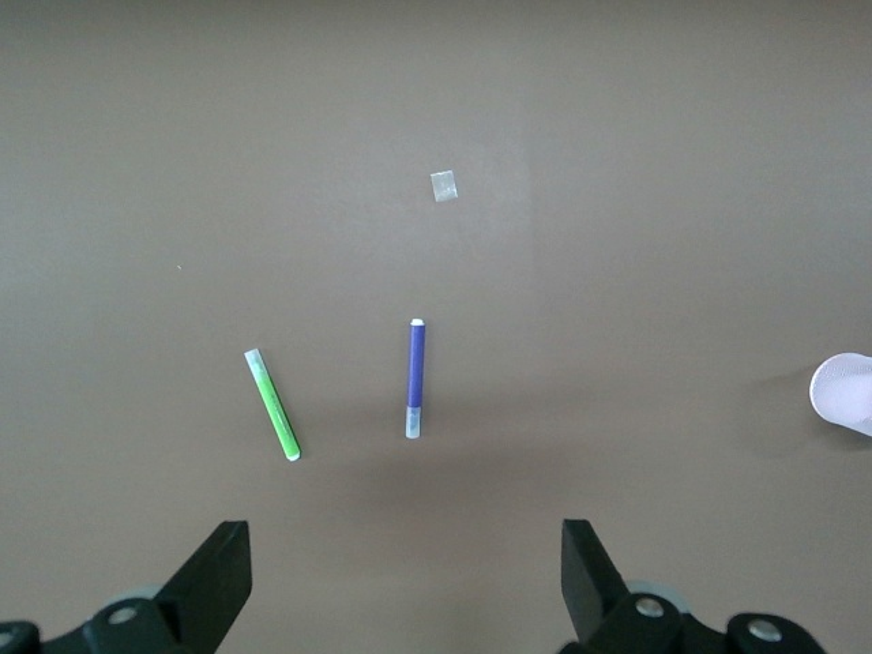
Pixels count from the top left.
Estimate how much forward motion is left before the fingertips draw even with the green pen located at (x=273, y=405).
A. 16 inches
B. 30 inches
A
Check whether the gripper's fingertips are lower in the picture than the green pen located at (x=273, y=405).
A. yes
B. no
A
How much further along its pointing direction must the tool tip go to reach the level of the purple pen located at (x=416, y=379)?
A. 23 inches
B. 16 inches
B
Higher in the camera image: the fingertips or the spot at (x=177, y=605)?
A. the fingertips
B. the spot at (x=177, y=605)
A
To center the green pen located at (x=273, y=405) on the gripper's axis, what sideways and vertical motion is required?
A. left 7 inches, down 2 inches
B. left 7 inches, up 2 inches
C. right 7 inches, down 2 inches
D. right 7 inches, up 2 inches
A
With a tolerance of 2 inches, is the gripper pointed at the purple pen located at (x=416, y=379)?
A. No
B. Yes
B
